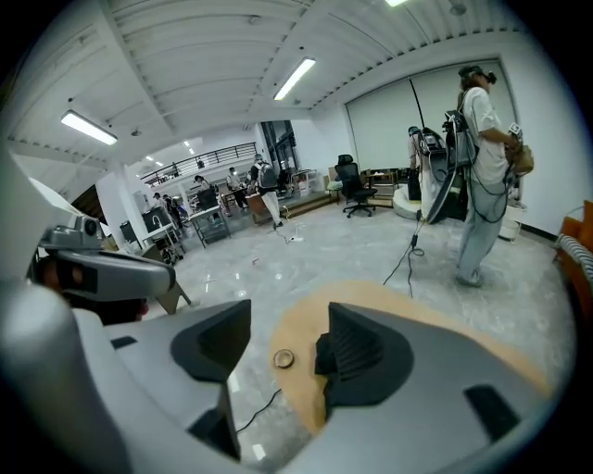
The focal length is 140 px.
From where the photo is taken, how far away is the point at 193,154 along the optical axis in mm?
4515

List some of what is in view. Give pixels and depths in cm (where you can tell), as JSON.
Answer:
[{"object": "umbrella", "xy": [322, 354], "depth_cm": 28.8}, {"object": "ring", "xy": [283, 358]}]

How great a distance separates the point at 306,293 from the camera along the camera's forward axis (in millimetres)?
1127

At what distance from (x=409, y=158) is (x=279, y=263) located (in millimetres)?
3191

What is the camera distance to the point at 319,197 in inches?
147.33

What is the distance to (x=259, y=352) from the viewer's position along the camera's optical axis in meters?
0.731

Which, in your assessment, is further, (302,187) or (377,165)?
(302,187)

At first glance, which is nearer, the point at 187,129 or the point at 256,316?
the point at 256,316

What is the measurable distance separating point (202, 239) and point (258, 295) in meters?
2.508

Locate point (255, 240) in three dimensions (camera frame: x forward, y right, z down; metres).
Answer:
(2.561, -0.605, 0.053)

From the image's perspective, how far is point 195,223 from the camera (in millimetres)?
2727

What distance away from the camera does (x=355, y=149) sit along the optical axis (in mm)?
3014

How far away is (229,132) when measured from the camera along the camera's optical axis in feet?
14.535

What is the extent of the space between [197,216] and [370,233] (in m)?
3.144

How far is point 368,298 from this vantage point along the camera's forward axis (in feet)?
1.470

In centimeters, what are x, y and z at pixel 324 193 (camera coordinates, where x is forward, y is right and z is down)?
(394.9, 108.6, -128.4)

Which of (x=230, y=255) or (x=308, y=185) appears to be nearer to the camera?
(x=230, y=255)

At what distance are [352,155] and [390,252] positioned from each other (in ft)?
9.430
